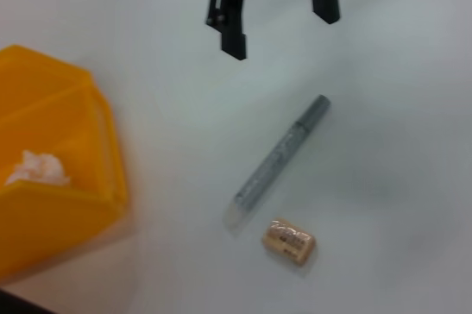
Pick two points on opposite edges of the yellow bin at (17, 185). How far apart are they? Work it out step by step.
True size ≈ 18.7 cm
Opposite edges: (30, 49), (30, 267)
Size in pixels = 267 − 49 = 218 px
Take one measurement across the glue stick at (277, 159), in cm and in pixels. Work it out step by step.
True size ≈ 13.0 cm
Opposite edges: (226, 224), (327, 99)
Size in pixels = √((327 − 226)² + (224 − 99)²) = 161 px
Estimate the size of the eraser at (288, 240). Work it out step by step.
True size ≈ 3.5 cm
Opposite edges: (267, 229), (310, 253)
Size in pixels = √((310 − 267)² + (253 − 229)²) = 49 px
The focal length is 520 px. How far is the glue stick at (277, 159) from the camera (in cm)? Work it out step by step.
Depth = focal length × true size ÷ size in pixels = 520 × 13.0 ÷ 161 = 42.0 cm
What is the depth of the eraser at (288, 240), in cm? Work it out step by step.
Depth = focal length × true size ÷ size in pixels = 520 × 3.5 ÷ 49 = 37.1 cm
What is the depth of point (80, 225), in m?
0.418
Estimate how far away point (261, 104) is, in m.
0.467
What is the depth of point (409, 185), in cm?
38.2
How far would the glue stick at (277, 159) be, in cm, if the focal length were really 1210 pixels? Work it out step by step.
Depth = focal length × true size ÷ size in pixels = 1210 × 13.0 ÷ 161 = 97.7 cm
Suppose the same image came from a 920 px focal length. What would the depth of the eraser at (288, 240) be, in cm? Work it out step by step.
Depth = focal length × true size ÷ size in pixels = 920 × 3.5 ÷ 49 = 65.7 cm
